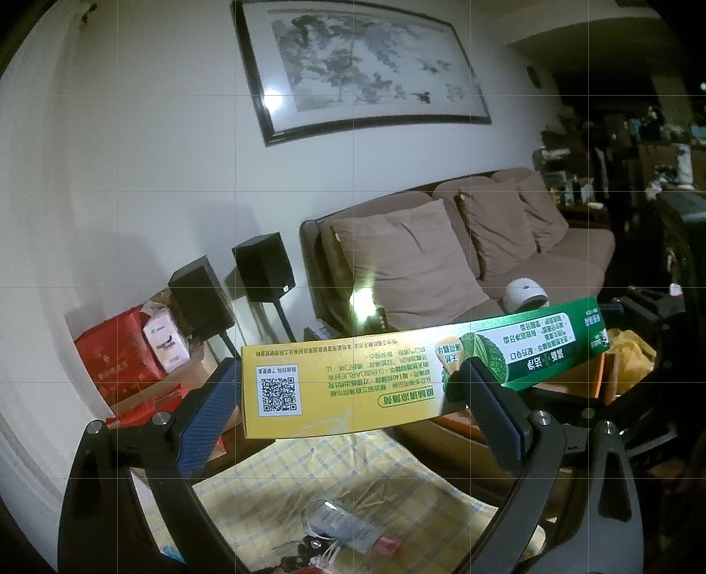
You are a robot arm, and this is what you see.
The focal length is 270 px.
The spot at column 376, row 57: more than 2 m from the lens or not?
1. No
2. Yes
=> 1
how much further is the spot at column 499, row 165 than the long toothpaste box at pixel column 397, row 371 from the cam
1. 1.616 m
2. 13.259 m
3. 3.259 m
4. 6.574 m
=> 1
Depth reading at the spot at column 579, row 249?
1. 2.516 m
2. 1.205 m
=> 2
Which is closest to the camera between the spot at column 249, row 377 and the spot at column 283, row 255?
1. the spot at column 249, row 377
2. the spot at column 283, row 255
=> 1
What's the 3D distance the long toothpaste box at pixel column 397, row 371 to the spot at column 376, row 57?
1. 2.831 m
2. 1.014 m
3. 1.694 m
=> 3
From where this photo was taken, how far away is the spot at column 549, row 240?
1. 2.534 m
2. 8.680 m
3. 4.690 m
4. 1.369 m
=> 4
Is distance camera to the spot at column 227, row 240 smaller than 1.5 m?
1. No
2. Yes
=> 2
